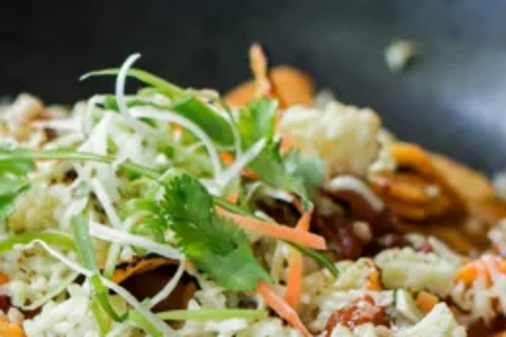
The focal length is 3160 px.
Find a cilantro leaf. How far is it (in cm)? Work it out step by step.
Pixel: (207, 234)
Edges: (164, 182), (253, 289)
Apparent span = √((253 − 164)² + (289 − 182)²) = 139 px
True span ≈ 2.8 cm
Depth = focal length × true span ÷ apparent span = 3160 × 2.8 ÷ 139 = 63.7 cm
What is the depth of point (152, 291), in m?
0.651
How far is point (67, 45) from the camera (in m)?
0.763
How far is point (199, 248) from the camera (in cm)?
63.9
